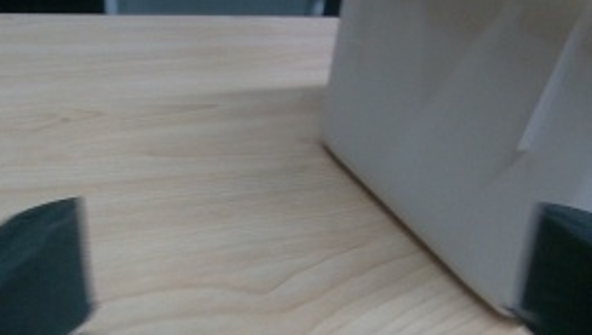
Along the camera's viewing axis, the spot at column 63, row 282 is 0.075 metres out.
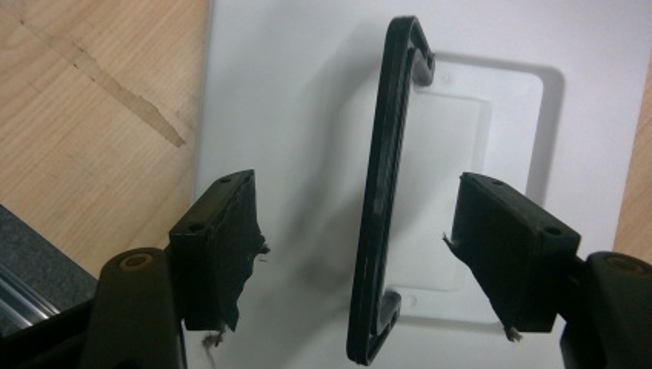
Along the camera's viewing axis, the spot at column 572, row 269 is 0.070 metres out.
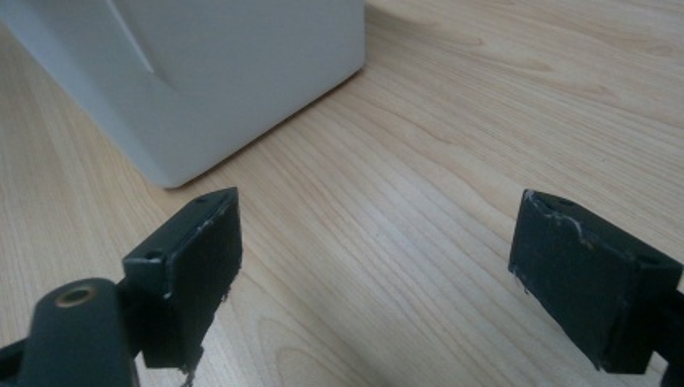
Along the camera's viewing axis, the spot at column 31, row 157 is 0.225 metres out.
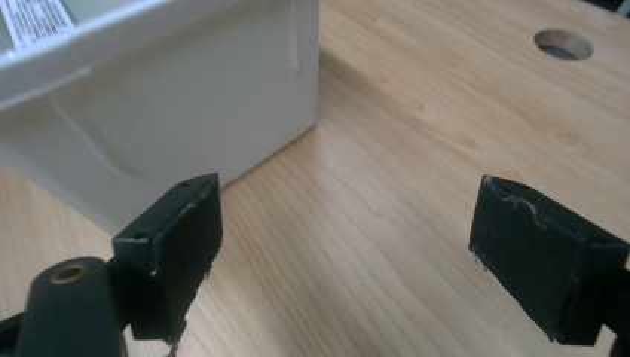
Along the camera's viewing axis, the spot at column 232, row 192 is 0.217 metres out.
